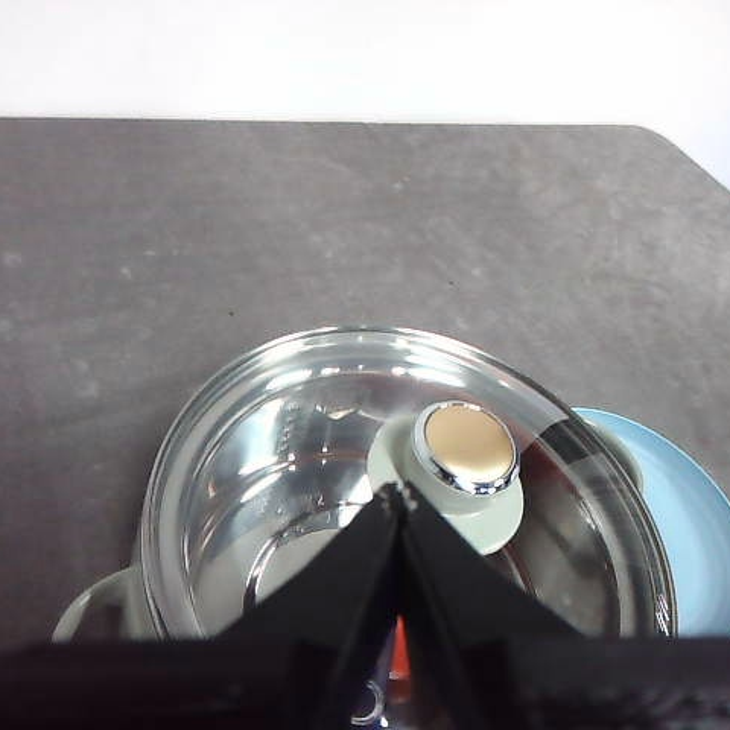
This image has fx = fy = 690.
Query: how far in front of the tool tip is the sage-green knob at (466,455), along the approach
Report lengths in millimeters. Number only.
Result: 126
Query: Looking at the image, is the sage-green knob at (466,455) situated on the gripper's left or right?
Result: right
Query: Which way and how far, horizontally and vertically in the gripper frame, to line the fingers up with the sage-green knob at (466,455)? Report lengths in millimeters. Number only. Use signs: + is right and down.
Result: 27, 56
